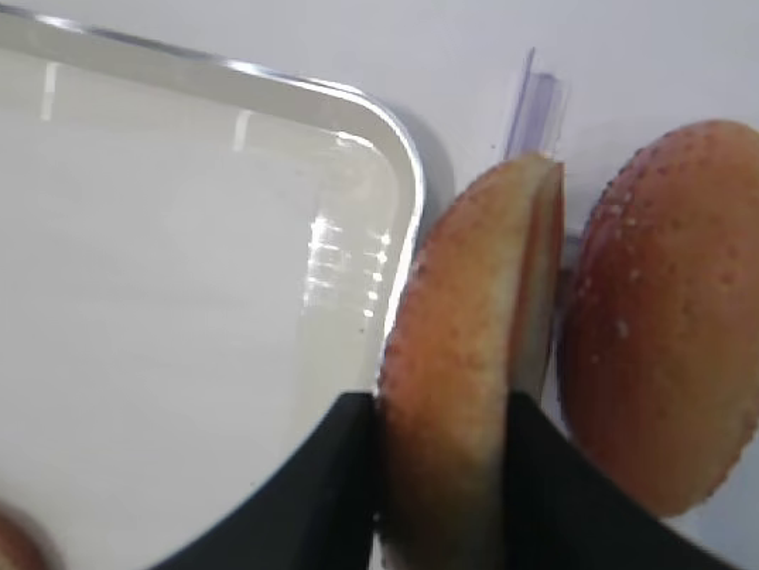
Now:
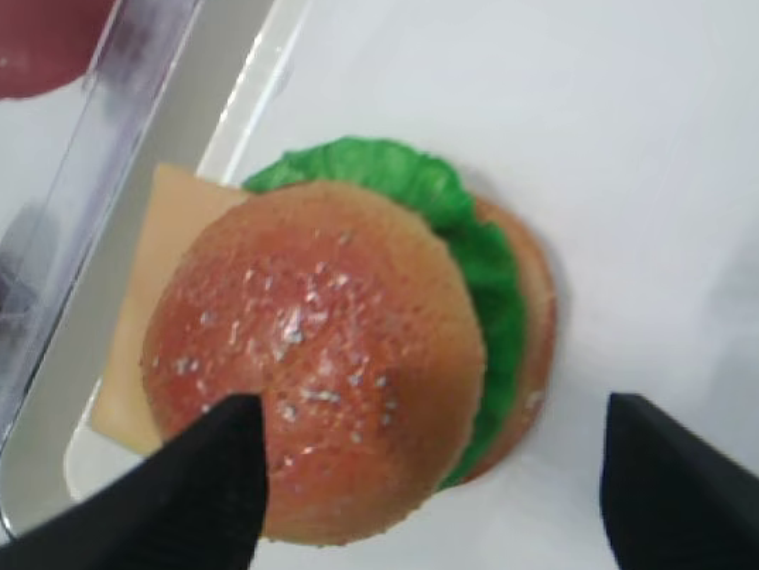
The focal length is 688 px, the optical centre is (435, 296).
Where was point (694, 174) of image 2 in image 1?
[116, 428]
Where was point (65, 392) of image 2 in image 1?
out of view
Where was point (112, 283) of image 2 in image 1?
out of view
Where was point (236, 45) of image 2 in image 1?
out of view
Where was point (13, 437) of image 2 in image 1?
out of view
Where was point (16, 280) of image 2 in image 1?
out of view
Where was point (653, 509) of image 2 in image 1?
on the gripper
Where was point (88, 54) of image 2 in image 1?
out of view
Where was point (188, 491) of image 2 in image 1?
on the gripper
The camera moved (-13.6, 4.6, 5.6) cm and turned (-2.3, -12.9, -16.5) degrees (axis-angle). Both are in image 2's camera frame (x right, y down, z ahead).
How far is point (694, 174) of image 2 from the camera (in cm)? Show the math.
In image 1: (116, 428)
Lens distortion: small
Corrected for the turn = (116, 428) rotated by (2.3, 12.9, 16.5) degrees = (270, 324)
Disparity in x = 270 - 694 = -424 px
Pixels from centre = 270 - 435 = -165 px
Depth = (focal length * move right - pixels from centre * move ahead) / disparity = (688 * (-13.6) - (-165) * 5.6) / (-424) = (-9356.8 - (-924)) / (-424) = -8432.8 / (-424) = 19.9 cm
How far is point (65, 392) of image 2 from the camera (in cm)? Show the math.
In image 1: out of view, so can't triangulate
Estimated depth ~ 27.8 cm
